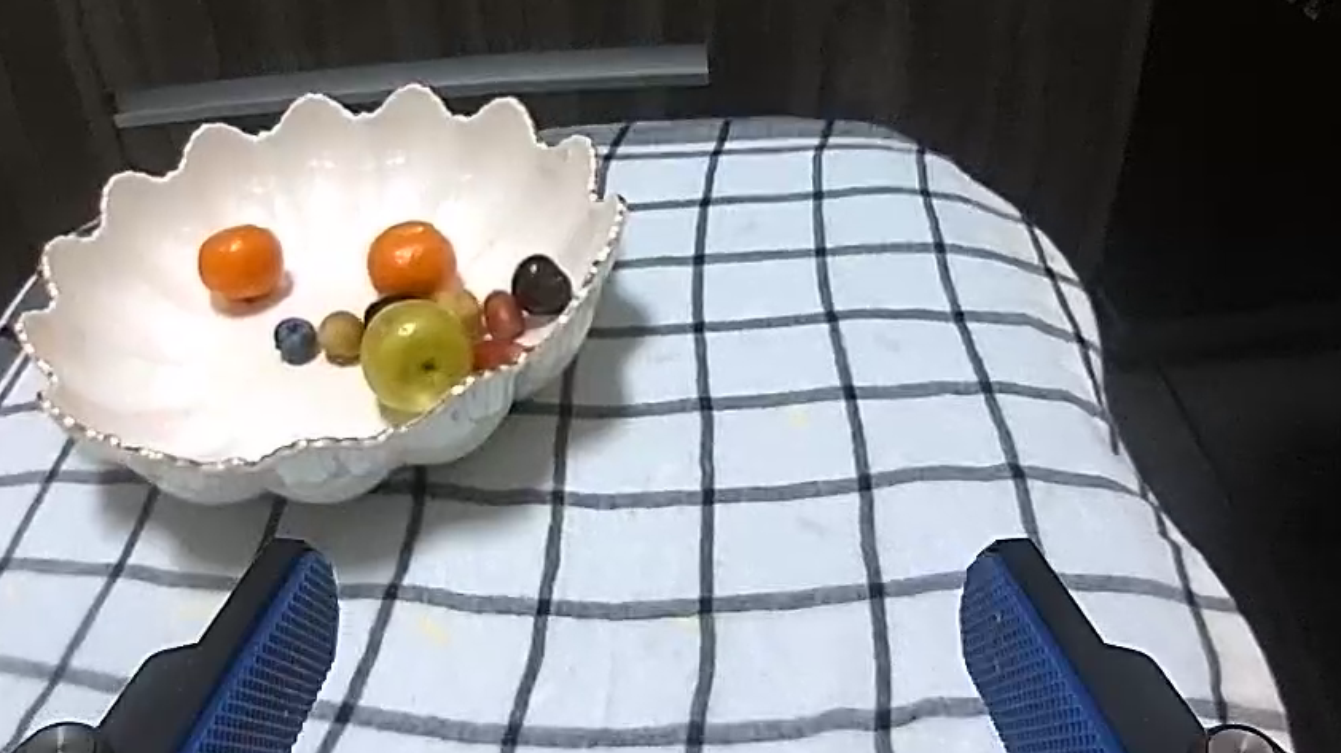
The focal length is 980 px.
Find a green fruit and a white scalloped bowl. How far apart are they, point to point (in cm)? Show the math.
Green fruit: at (418, 357), depth ≈ 39.1 cm
White scalloped bowl: at (179, 386), depth ≈ 42.9 cm
Difference in the image plane ≈ 13.2 cm
Depth difference = 42.9 − 39.1 = 3.8 cm
Straight-line distance = √(difference in the image plane² + depth difference²) = √(13.2² + 3.8²) = 13.7 cm
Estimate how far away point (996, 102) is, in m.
0.869
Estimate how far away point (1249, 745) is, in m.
0.069
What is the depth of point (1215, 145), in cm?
68.5
